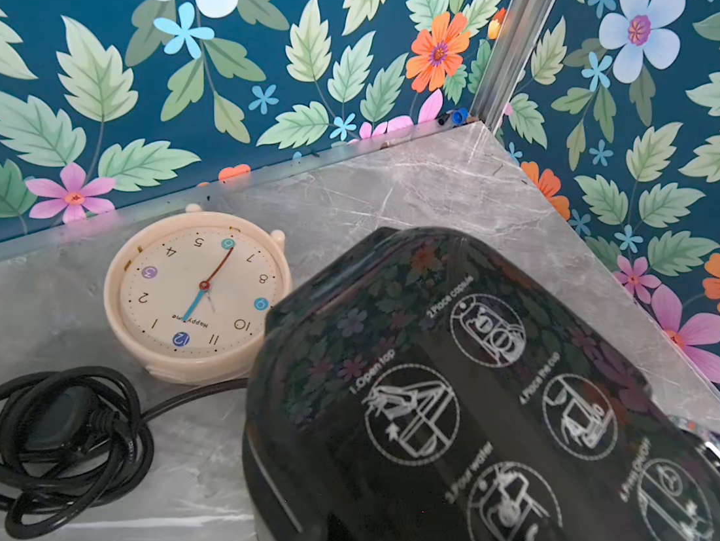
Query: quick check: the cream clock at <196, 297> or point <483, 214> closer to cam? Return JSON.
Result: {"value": "cream clock at <196, 297>"}
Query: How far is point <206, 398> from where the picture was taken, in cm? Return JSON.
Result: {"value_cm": 33.8}
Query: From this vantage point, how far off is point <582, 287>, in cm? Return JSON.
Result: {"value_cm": 43.3}
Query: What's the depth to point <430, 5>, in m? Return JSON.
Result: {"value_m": 0.449}
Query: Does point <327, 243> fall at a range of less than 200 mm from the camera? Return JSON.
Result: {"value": false}
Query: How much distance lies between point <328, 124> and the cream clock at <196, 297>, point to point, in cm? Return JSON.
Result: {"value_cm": 23.9}
